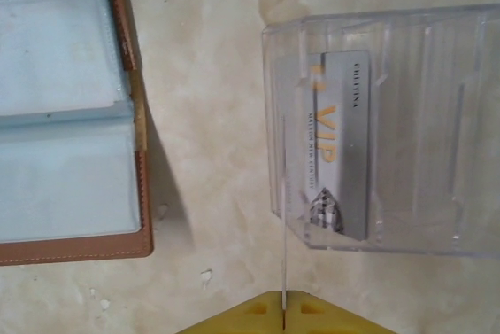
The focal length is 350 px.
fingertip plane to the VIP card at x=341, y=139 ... 8.2cm.
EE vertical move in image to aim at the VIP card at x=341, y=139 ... Up.
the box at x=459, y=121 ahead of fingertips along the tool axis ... 11.9cm.
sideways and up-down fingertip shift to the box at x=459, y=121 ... Right: 9.9cm, up: 1.7cm.
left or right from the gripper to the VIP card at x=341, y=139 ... Right.
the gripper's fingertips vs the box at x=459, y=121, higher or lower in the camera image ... Lower.
